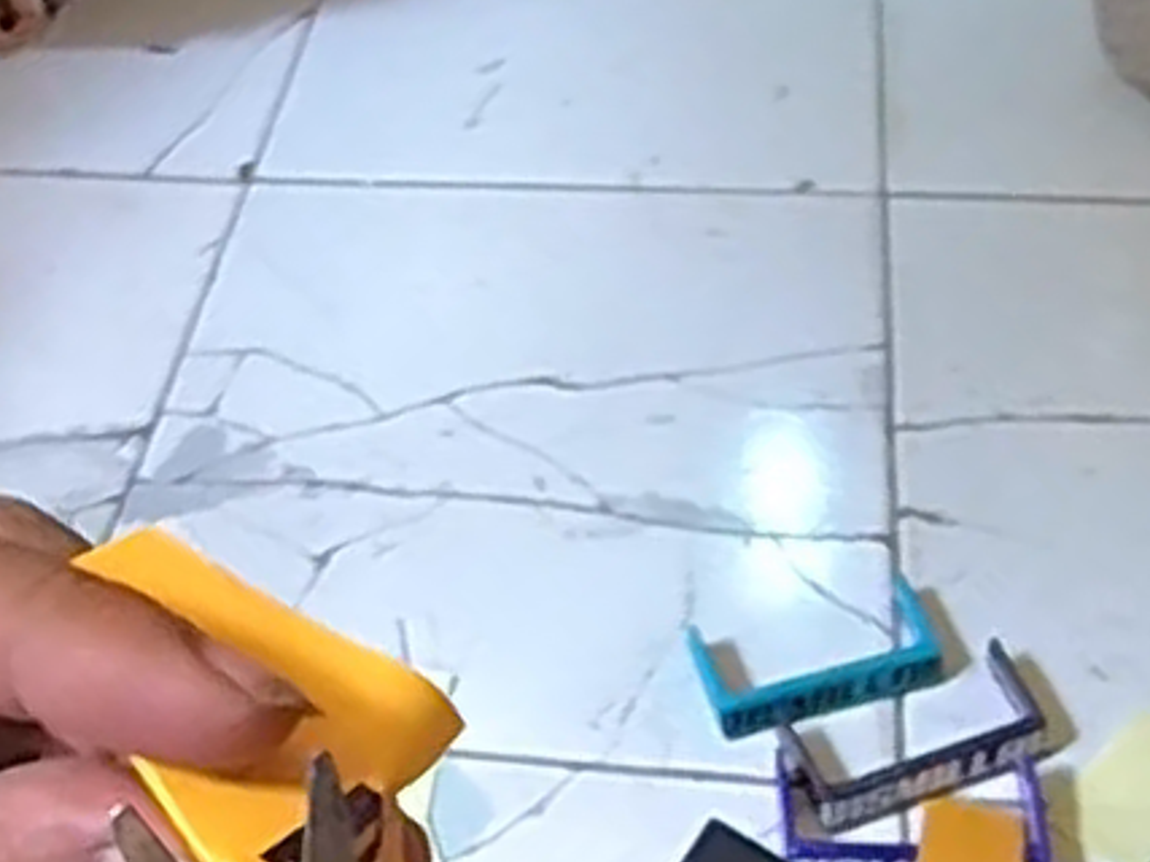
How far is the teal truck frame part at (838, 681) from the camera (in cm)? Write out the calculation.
Opposite edges: (701, 687), (935, 626)
True size ≈ 11.3 cm
Size in pixels = sqrt((935 - 701)^2 + (687 - 626)^2) = 242 px
Focal length ≈ 1610 px
Distance from the camera = focal length * true size / size in pixels = 1610 * 11.3 / 242 = 75.2 cm
